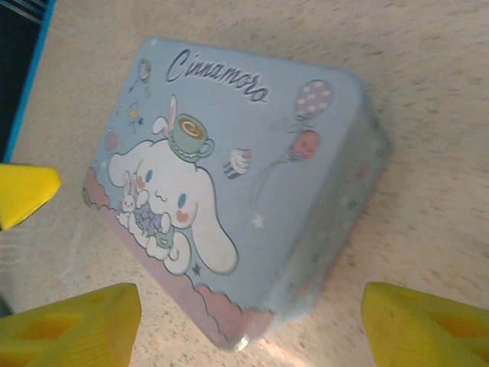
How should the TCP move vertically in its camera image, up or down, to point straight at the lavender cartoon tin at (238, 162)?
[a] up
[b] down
[a] up
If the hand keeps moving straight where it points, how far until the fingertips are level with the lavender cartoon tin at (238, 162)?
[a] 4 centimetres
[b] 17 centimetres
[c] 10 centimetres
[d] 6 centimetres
[d] 6 centimetres
